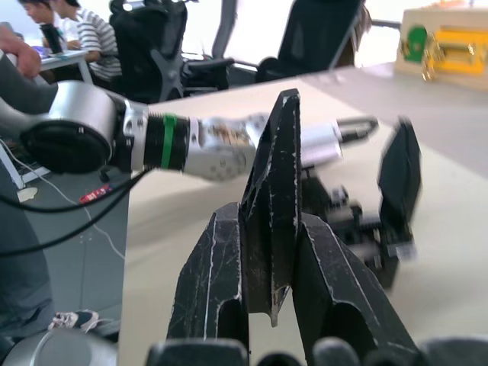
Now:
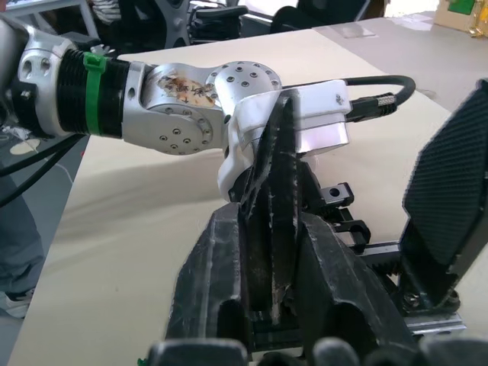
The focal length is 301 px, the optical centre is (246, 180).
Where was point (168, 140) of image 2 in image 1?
[216, 170]
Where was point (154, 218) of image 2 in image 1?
[202, 227]
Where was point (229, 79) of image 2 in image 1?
[255, 125]
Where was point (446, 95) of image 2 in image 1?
hidden
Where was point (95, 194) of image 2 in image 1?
[150, 214]
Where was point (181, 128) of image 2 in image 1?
[226, 161]
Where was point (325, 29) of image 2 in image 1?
[308, 78]
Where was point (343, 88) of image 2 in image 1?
[340, 125]
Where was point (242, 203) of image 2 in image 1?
on the gripper
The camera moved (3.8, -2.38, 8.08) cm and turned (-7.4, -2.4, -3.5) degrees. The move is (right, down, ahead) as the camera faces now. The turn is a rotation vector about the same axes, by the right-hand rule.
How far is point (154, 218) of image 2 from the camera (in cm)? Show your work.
Match in image 1: (202, 227)
Lens distortion: small
Without the rotation = (202, 227) rotated by (7.4, 2.4, 3.5) degrees = (214, 185)
Disparity in x = 214 - 154 = 60 px
Pixels from centre = 214 - 246 = -32 px
Depth = (focal length · move right - pixels from centre · move ahead) / disparity = (301 · 3.8 - (-32) · 8.08) / 60 = (1143.8 - (-258.56)) / 60 = 1402.36 / 60 = 23.4 cm
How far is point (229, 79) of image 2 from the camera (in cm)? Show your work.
Match in image 1: (255, 125)
Lens distortion: small
Without the rotation = (255, 125) rotated by (7.4, 2.4, 3.5) degrees = (273, 85)
Disparity in x = 273 - 229 = 44 px
Pixels from centre = 273 - 246 = 27 px
Depth = (focal length · move right - pixels from centre · move ahead) / disparity = (301 · 3.8 - 27 · 8.08) / 44 = (1143.8 - 218.16) / 44 = 925.64 / 44 = 21.0 cm
